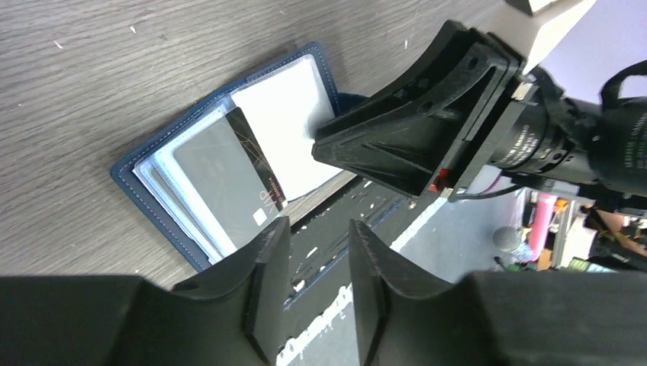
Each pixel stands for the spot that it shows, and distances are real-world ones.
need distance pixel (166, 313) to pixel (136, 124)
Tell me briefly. I'd say 17cm.
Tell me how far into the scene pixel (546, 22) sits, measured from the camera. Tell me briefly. Close to 17cm.
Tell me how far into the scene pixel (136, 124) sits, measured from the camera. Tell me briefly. It's 18cm away.
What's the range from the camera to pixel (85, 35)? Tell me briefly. About 16cm from the camera.
